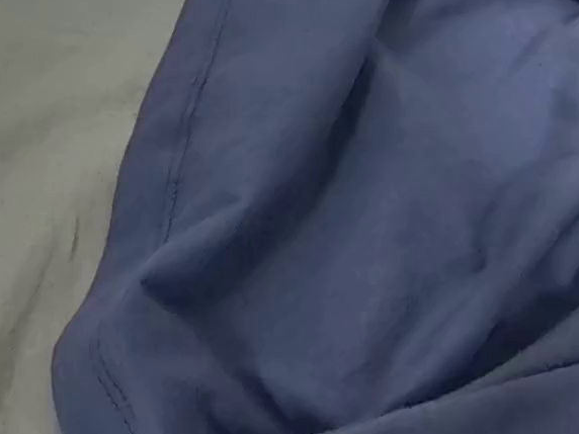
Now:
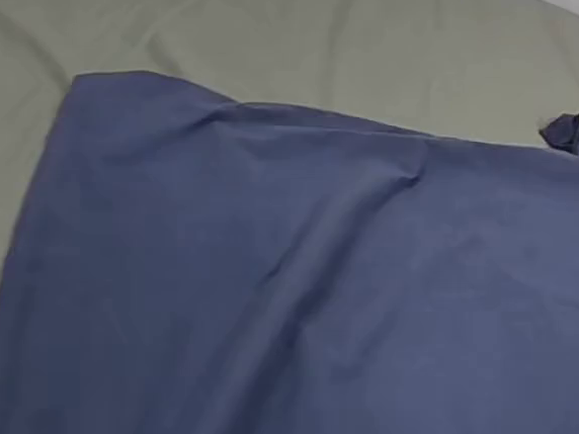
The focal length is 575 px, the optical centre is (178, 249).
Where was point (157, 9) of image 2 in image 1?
out of view
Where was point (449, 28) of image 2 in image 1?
out of view
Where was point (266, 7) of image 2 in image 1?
out of view
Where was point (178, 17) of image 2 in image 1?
out of view
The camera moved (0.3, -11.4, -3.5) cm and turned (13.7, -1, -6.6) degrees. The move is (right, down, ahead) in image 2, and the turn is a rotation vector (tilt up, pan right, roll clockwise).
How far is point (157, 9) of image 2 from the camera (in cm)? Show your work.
Same point in image 1: out of view, so can't triangulate
Depth: about 56.5 cm
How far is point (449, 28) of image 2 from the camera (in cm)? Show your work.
Same point in image 1: out of view, so can't triangulate
Depth: about 65.4 cm
